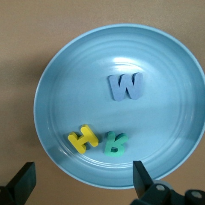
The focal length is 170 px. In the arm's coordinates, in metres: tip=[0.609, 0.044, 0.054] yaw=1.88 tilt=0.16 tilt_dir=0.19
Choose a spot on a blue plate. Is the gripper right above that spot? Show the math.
Blue plate: pixel (56, 77)
Spot straight below the gripper: (87, 140)
Gap right in the image ~ -0.033 m
Gap up in the image ~ 0.080 m
Image right, in the arm's axes = (cos(yaw), sin(yaw)) = (cos(1.88), sin(1.88)) = (-0.304, 0.953)
Image up, in the arm's axes = (-sin(yaw), cos(yaw)) = (-0.953, -0.304)
Move = gap right * image right + gap up * image up = -0.033 * (-0.304, 0.953) + 0.080 * (-0.953, -0.304) = (-0.066, -0.056) m
Target = tip + move = (0.609, 0.044) + (-0.066, -0.056) = (0.543, -0.012) m
Length of the move = sqrt((-0.066)**2 + (-0.056)**2) = 0.087 m
Lined up (within 0.02 m)? 0.087 >= 0.02, so no
